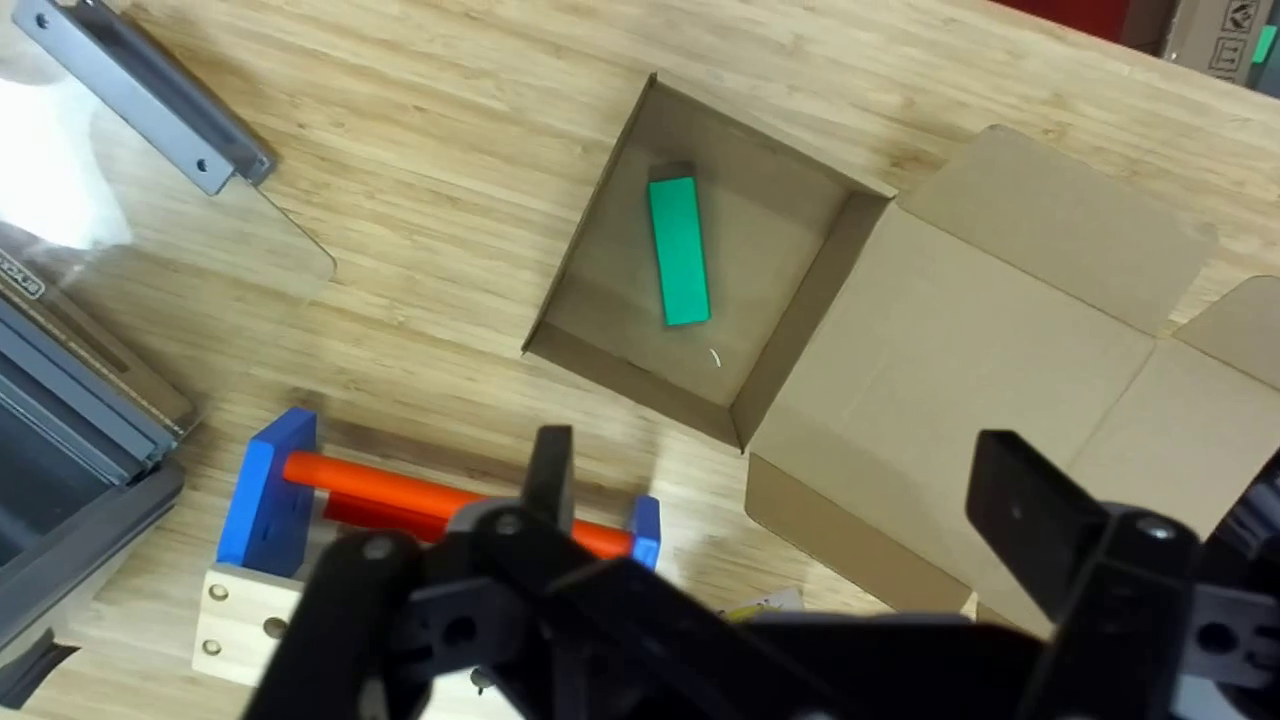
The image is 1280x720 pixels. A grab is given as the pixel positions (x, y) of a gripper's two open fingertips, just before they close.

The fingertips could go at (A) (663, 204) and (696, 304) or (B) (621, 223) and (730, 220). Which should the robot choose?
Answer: B

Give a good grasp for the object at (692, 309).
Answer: [[641, 254], [717, 243]]

